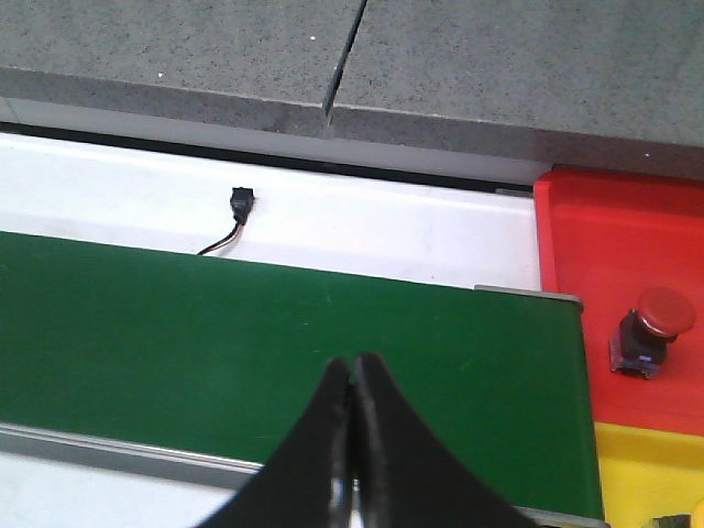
> How far must you still advance to be level with the red button seen at column 666, row 312?
A: 232 mm
B: 501 mm
A
> What's the along-axis gap between the gripper tips and the yellow tray seen at column 651, row 468?
A: 343 mm
B: 113 mm
C: 65 mm
D: 197 mm
D
> Relative to my fingertips, how far to the side is the yellow tray seen at column 651, row 468?
A: right: 206 mm
B: left: 206 mm
A
